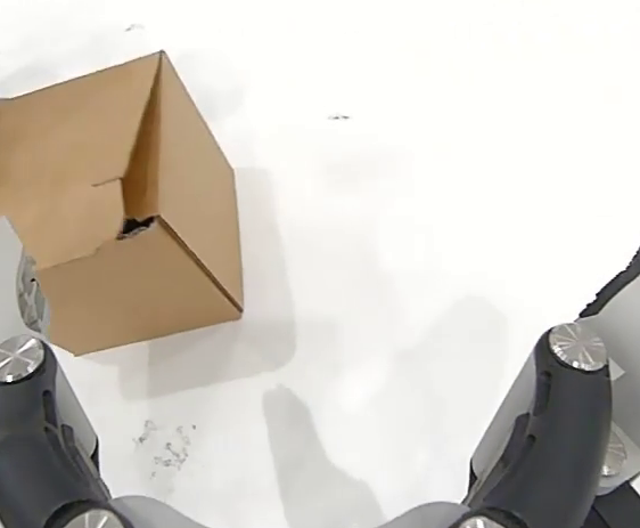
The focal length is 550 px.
point column 78, row 249 z-depth (inches) ... 6
measured depth of point column 146, row 41 (inches) ... 13
camera-to-point column 240, row 429 distance (inches) ... 9
point column 403, row 259 observed depth (inches) ... 9
point column 163, row 435 depth value (inches) ... 9
farther from camera (point column 145, row 88 vs point column 382, row 292) ... point column 382, row 292
